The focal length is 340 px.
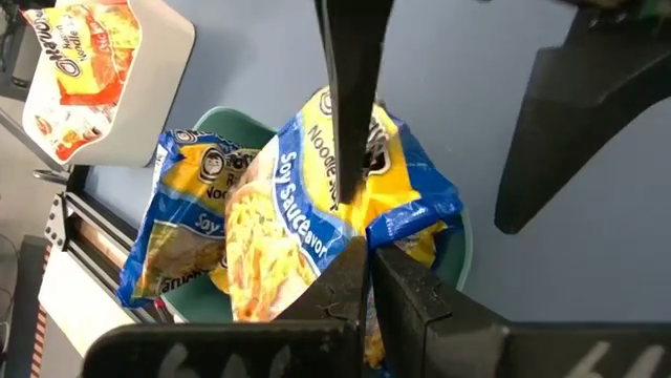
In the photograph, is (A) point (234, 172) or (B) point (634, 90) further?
(A) point (234, 172)

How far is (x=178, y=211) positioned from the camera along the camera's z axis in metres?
0.192

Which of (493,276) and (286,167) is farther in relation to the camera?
(493,276)

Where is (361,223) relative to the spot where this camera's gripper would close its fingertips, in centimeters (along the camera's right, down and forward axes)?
(-0.3, -0.9, 0.1)

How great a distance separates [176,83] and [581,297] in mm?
412

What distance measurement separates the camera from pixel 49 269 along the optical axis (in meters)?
0.491

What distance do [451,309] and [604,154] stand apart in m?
0.179

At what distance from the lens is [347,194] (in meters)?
0.116

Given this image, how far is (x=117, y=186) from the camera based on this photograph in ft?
1.400

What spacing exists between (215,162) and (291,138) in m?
0.068

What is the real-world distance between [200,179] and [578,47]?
0.601 ft

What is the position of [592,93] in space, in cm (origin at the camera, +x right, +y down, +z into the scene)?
(7.6, -2.9, 10.0)

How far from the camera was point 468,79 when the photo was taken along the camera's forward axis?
223 mm

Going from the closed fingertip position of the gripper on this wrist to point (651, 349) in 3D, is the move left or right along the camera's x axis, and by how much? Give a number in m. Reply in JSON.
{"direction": "right", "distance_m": 0.023}

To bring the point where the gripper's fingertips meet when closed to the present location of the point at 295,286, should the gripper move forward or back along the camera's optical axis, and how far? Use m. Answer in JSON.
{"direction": "forward", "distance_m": 0.025}

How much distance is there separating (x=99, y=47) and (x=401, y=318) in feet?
1.369

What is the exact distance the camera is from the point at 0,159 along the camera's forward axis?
2881 millimetres

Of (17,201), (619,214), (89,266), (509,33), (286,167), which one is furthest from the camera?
(17,201)

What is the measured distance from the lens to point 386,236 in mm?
98

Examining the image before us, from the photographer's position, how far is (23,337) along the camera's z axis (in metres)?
2.403

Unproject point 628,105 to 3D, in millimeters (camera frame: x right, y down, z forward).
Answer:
(85, -25, 98)

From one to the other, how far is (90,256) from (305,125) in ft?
1.388

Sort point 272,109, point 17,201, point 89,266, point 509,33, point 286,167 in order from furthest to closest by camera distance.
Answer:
point 17,201
point 89,266
point 272,109
point 509,33
point 286,167

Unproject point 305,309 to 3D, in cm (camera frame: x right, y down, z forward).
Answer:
(-0.6, 2.1, 6.2)

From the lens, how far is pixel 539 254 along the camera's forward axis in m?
0.194

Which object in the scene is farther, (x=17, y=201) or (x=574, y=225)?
(x=17, y=201)

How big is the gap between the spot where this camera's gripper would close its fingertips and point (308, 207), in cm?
3.5
